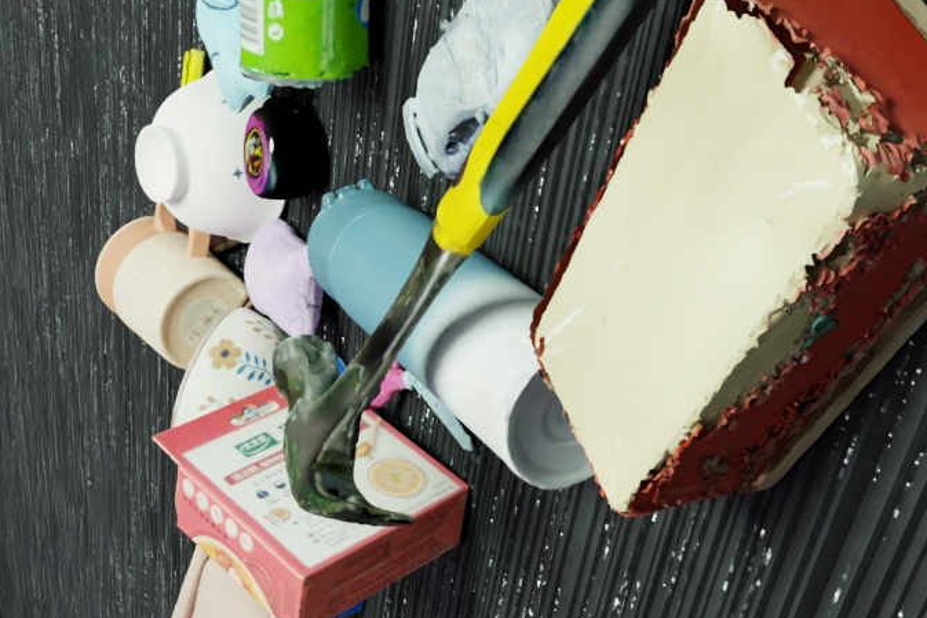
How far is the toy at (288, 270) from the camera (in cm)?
79.3
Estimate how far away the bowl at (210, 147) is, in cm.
82.8
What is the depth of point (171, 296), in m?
0.89
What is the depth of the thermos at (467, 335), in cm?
57.2
